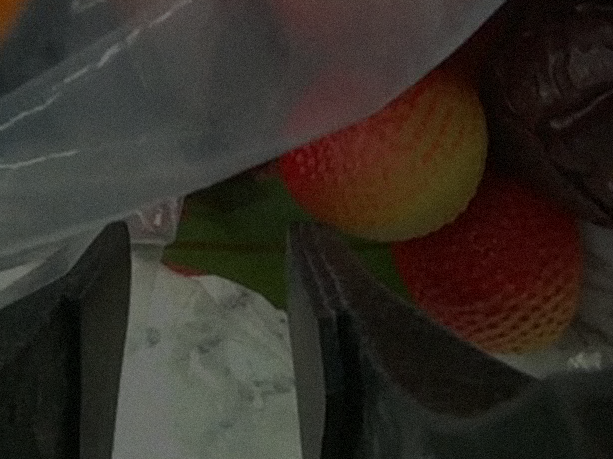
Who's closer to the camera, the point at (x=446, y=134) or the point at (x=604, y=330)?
the point at (x=446, y=134)

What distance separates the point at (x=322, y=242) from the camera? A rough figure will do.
5 in

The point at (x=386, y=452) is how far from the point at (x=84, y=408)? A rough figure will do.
2 in

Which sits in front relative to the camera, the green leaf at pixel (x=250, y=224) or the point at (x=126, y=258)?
the point at (x=126, y=258)

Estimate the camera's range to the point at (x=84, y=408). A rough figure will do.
4 in

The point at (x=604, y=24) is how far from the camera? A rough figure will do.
5 in

